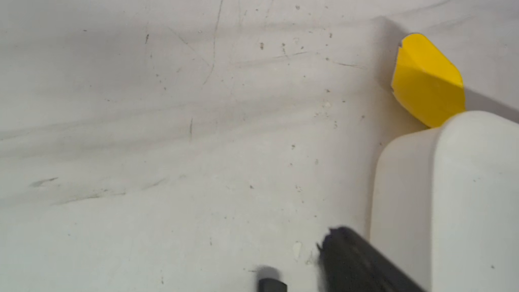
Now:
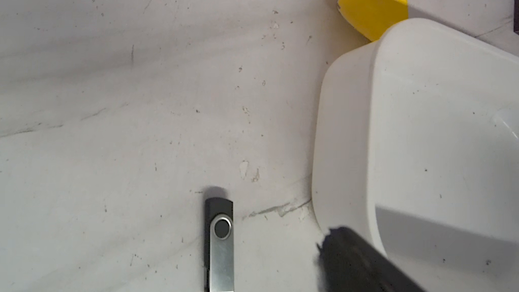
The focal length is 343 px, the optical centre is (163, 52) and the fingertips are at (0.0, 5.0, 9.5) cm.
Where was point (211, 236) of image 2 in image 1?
out of view
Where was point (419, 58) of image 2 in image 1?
[482, 147]
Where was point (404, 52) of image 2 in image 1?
[465, 140]
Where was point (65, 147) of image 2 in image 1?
[127, 215]
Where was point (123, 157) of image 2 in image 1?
[180, 229]
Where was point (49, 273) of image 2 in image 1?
out of view
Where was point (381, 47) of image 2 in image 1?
[442, 137]
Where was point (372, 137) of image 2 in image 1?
[435, 233]
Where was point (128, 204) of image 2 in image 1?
[184, 277]
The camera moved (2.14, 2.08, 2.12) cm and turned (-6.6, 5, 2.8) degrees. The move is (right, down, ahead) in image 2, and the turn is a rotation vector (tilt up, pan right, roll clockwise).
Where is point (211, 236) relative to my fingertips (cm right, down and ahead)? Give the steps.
In image 1: out of view, so can't triangulate
Estimated depth: about 21.9 cm
Right of the camera: about 3.1 cm
Down from the camera: about 11.0 cm
From the fingertips = (right, down, depth) - fingertips = (3.1, 11.0, 21.9) - (0.0, 5.0, 9.5) = (3.1, 6.0, 12.4) cm
Between the fingers? no
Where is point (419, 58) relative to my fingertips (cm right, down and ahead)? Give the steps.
In image 1: (482, 147)
Lens distortion: small, but non-square pixels can throw off triangulation
Estimated depth: about 26.3 cm
Right of the camera = (x - centre x) * depth / focal length = (419 - 163) * 26.3 / 343 = 19.6 cm
Down from the camera = (y - centre y) * depth / focal length = (58 - 52) * 26.3 / 343 = 0.5 cm
From the fingertips = (right, down, depth) - fingertips = (19.6, 0.5, 26.3) - (0.0, 5.0, 9.5) = (19.6, -4.5, 16.8) cm
Between the fingers? no
